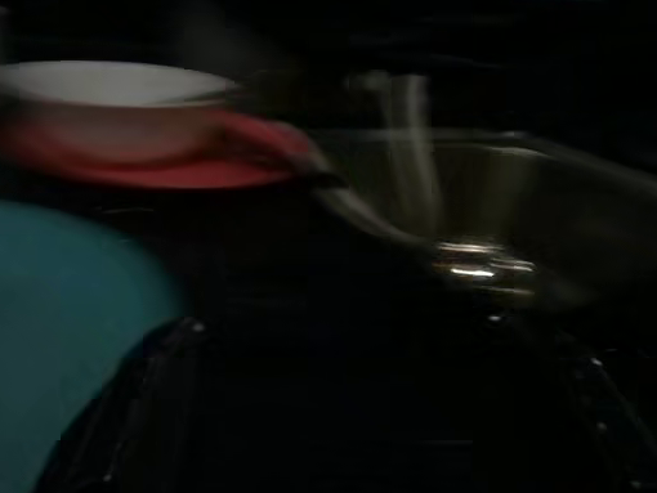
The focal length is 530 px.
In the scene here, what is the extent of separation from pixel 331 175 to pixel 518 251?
0.534 meters

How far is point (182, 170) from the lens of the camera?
354mm

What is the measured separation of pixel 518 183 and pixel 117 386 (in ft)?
2.568

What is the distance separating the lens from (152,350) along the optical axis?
0.295 ft

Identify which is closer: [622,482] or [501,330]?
[622,482]

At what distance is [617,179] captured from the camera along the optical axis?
70.8 cm

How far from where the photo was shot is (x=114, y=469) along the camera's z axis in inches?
2.64

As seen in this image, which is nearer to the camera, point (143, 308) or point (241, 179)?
point (143, 308)

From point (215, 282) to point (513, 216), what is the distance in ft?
2.124

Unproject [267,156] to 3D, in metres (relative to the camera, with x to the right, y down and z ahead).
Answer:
(-0.044, -0.066, 0.375)

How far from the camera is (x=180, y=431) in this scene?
9.1cm

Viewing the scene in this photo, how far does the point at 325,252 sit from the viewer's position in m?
0.301

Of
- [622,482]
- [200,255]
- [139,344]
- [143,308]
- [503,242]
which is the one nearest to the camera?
[622,482]

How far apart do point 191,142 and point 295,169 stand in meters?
0.075

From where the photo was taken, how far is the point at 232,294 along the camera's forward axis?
24.1cm

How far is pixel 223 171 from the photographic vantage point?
361mm

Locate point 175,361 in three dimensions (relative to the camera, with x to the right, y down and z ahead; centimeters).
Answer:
(-2.7, 2.0, 9.1)

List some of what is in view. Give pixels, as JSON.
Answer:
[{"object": "plate", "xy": [0, 334]}]
